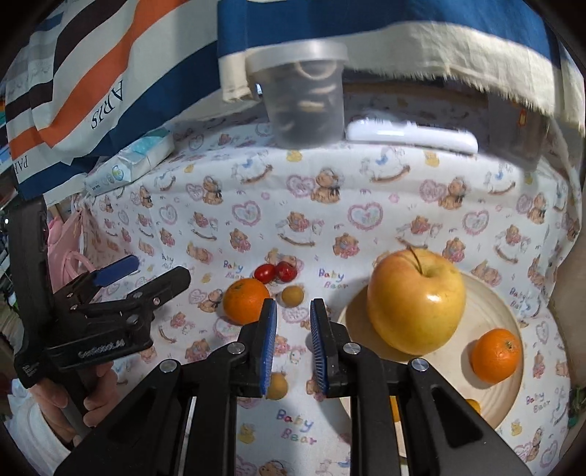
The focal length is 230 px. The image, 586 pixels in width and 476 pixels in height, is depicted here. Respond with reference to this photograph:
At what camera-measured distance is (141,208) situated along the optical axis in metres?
0.296

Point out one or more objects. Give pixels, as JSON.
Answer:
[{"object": "plate", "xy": [487, 296]}]

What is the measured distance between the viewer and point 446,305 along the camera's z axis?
12.6 centimetres

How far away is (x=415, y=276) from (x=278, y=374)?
0.142m

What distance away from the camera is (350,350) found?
77 mm

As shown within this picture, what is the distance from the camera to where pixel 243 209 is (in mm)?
253

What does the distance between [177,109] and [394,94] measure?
0.312 m

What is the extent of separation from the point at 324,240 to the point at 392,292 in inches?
4.56

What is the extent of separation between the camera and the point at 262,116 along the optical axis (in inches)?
11.92

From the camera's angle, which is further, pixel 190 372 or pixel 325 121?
pixel 325 121

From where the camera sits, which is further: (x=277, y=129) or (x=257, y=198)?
(x=257, y=198)

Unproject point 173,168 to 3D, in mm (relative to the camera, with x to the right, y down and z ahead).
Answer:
(-161, -105, 260)

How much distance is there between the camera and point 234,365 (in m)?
0.072

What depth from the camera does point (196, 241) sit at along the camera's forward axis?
30.3 cm

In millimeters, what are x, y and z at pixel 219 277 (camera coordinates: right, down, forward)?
(-100, 42, 294)

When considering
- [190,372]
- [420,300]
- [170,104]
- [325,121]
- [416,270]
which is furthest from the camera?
[170,104]

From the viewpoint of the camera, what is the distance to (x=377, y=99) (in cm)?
26.5

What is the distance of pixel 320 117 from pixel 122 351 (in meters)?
0.239
